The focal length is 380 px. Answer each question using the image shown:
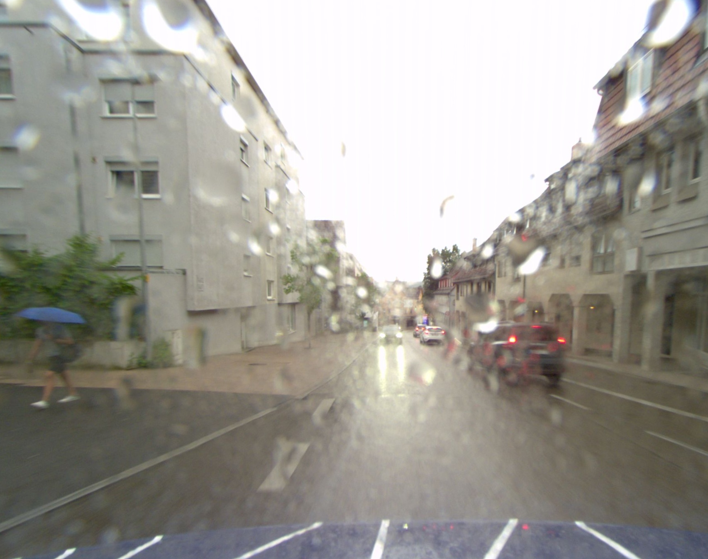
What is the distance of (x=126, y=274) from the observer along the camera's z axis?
12125mm

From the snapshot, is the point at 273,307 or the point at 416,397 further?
the point at 273,307

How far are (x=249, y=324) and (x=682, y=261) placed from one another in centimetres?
1888

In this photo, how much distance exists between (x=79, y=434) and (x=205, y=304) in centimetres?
944

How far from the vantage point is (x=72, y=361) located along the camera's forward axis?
23.3ft

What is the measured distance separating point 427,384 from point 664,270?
26.9 feet

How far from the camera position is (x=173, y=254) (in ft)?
47.2

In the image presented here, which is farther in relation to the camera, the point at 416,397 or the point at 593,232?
the point at 593,232

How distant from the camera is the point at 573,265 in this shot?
18.7 m

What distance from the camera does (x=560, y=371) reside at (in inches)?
313

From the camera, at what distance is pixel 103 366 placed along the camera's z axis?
35.7 feet

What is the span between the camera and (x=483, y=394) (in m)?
8.35

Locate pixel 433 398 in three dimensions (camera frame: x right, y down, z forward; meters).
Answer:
(1.79, 2.64, 7.98)

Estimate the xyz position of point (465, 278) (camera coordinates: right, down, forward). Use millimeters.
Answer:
(12837, 54, 42425)

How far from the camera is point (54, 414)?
22.8 ft

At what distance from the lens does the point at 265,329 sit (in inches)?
898

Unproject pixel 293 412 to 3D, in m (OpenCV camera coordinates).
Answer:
(-1.18, 2.68, 7.43)

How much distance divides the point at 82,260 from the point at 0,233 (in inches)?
168

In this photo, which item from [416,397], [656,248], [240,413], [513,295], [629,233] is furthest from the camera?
[513,295]

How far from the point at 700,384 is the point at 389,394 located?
28.2ft

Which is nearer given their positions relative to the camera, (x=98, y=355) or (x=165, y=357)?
(x=98, y=355)

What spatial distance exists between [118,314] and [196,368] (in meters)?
2.88

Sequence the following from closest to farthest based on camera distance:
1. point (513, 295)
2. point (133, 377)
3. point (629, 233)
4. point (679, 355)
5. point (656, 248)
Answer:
point (133, 377) < point (656, 248) < point (629, 233) < point (679, 355) < point (513, 295)
